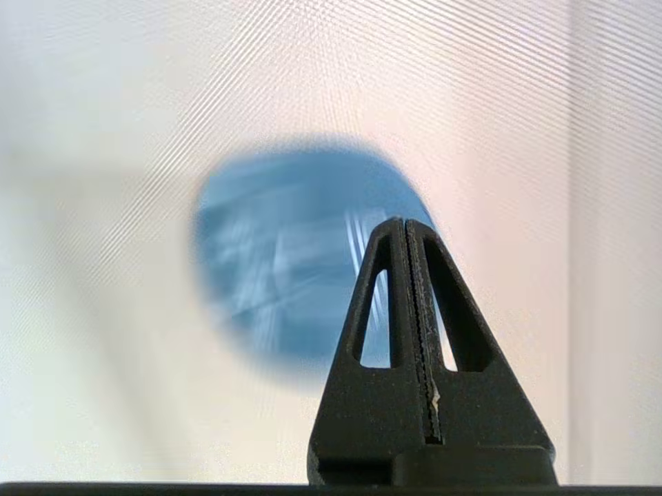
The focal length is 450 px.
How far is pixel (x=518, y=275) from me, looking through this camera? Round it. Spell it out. Sixteen centimetres
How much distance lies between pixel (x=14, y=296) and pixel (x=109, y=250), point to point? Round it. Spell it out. Nine centimetres
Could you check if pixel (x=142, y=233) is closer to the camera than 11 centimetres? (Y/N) N
